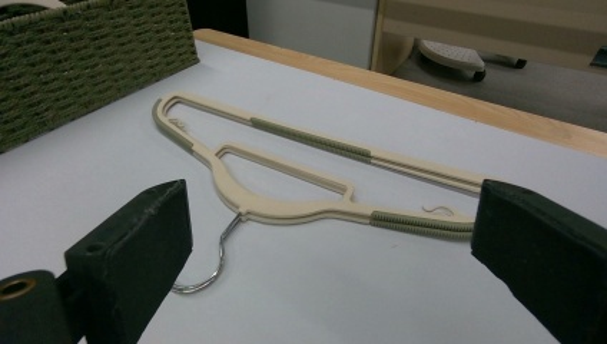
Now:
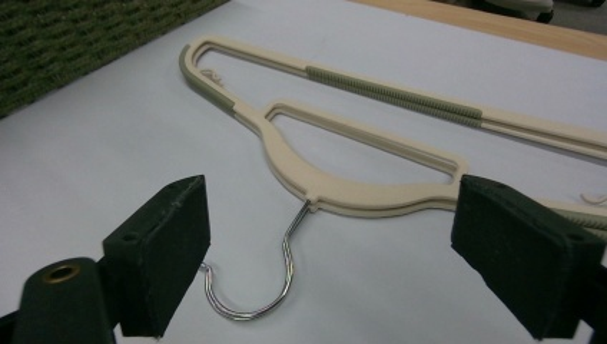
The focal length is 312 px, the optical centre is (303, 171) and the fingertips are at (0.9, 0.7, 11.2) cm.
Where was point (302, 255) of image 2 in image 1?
[232, 251]
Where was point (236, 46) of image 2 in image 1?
[198, 100]
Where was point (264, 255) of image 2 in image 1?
[204, 251]
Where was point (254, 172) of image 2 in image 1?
[203, 194]
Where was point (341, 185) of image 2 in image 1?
[265, 202]
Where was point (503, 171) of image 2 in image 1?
[379, 192]
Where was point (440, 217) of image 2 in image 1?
[332, 223]
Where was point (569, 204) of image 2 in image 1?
[415, 212]
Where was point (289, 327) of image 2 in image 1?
[218, 297]
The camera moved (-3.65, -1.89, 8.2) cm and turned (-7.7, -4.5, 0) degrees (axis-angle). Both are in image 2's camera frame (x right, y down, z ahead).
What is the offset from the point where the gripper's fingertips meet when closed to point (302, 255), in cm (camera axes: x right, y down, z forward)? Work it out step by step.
Same point in image 1: (232, 251)
Lens distortion: small
Without the rotation = (232, 251) rotated by (7.7, 4.5, 0) degrees = (259, 207)
Disparity in y = 207 - 255 = -48 px
Pixels from centre = 207 - 171 = 36 px
Depth = (focal length * move down - pixels from centre * move ahead) / disparity = (312 * (-1.89) - 36 * 8.2) / (-48) = (-589.68 - 295.2) / (-48) = -884.88 / (-48) = 18.4 cm
Right of the camera = (x - centre x) * depth / focal length = (302 - 303) * 18.4 / 312 = -0.1 cm
Down from the camera = (y - centre y) * depth / focal length = (255 - 171) * 18.4 / 312 = 5.0 cm
Offset = (right, down, depth) - fingertips = (-0.1, 5.0, 18.4) - (0.9, 0.7, 11.2) = (-1.0, 4.3, 7.2) cm
Between the fingers? no
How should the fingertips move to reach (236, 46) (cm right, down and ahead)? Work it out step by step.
Same point in image 1: (198, 100)
Lens distortion: small
Without the rotation = (198, 100) rotated by (7.7, 4.5, 0) degrees = (221, 56)
Disparity in x = 221 - 236 = -15 px
Pixels from centre = 221 - 303 = -82 px
Depth = (focal length * move right - pixels from centre * move ahead) / disparity = (312 * (-3.65) - (-82) * 8.2) / (-15) = (-1138.8 - (-672.4)) / (-15) = -466.4 / (-15) = 31.1 cm
Right of the camera = (x - centre x) * depth / focal length = (236 - 303) * 31.1 / 312 = -6.7 cm
Down from the camera = (y - centre y) * depth / focal length = (46 - 171) * 31.1 / 312 = -12.5 cm
Offset = (right, down, depth) - fingertips = (-6.7, -12.5, 31.1) - (0.9, 0.7, 11.2) = (-7.6, -13.2, 19.9) cm
Between the fingers? no
